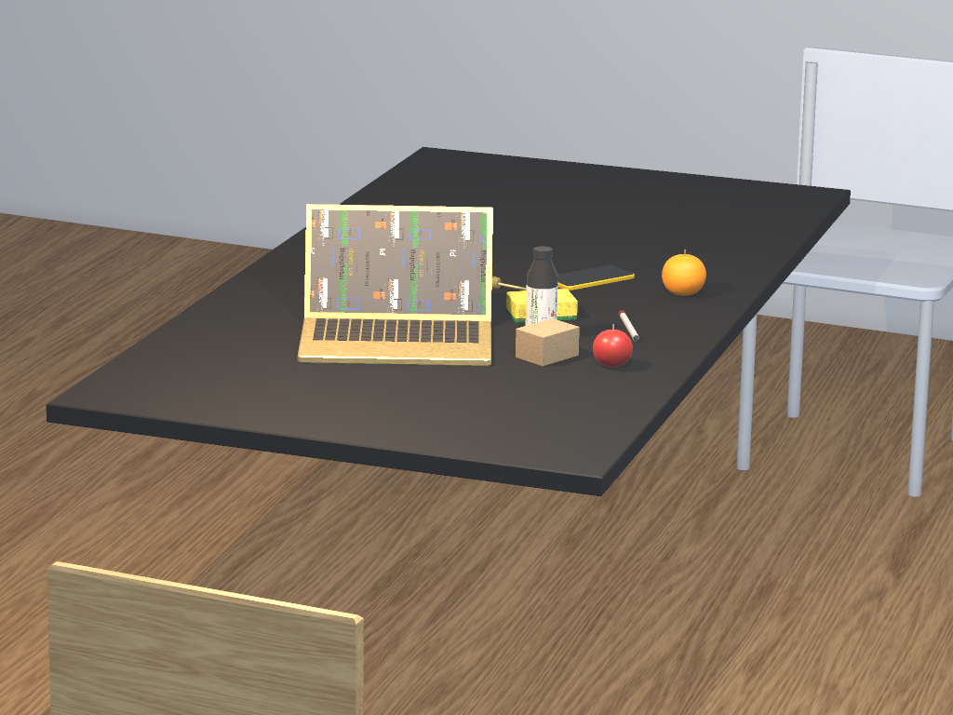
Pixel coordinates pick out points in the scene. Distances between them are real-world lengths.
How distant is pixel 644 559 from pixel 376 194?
0.96 m

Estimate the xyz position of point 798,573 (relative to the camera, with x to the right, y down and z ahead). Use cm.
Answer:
(63.8, 42.8, 608.1)

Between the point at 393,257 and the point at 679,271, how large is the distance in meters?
0.50

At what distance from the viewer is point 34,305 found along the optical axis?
7.68m

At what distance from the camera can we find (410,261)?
16.381ft

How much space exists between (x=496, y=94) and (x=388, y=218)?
112.76 inches

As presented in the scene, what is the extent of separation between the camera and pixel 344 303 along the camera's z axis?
16.363ft

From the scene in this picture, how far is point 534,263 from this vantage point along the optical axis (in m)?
4.90

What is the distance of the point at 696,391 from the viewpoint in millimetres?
7138

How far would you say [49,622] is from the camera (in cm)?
382.9

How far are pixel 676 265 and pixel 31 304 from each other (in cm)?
292.2

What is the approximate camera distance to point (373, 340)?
15.996ft

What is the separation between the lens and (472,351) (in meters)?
4.83

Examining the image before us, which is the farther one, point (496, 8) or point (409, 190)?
point (496, 8)

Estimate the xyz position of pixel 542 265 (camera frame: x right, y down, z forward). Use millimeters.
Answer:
(104, -146, 4896)

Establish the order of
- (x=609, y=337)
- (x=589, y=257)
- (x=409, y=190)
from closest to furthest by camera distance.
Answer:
(x=609, y=337) → (x=589, y=257) → (x=409, y=190)

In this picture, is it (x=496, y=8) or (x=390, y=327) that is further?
(x=496, y=8)
